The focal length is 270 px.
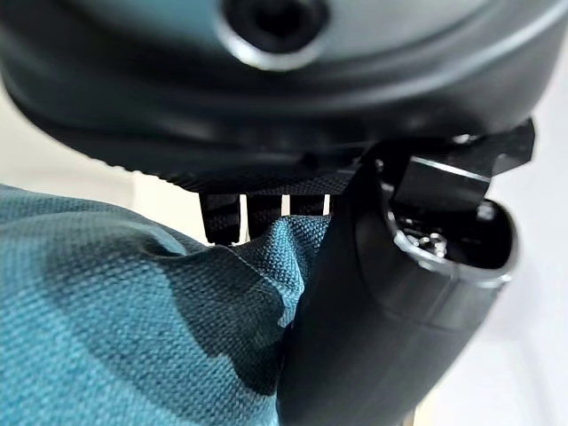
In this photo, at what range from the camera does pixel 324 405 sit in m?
0.091

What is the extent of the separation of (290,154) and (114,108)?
0.137ft

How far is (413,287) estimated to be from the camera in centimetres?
7.4

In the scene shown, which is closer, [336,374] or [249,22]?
[249,22]

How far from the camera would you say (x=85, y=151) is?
0.074m

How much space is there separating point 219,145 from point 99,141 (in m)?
0.033

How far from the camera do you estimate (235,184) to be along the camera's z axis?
88 mm

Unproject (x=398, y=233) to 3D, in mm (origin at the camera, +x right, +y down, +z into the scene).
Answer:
(27, 3, 71)

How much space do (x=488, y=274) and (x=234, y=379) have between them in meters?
0.076

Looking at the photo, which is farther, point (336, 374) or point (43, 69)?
point (336, 374)

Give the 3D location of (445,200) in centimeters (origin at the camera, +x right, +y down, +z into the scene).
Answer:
(4.2, -0.7, 7.5)

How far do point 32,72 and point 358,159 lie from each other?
7.8 centimetres

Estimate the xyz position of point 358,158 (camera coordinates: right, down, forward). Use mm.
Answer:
(17, -18, 76)

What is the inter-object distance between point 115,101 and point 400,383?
0.374 feet

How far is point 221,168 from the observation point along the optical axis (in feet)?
0.247

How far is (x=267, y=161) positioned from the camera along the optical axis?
7.2cm

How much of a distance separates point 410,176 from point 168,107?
5.9cm

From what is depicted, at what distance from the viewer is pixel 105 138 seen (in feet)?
0.228

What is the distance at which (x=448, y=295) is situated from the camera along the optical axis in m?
0.073

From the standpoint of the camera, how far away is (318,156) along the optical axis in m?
0.072
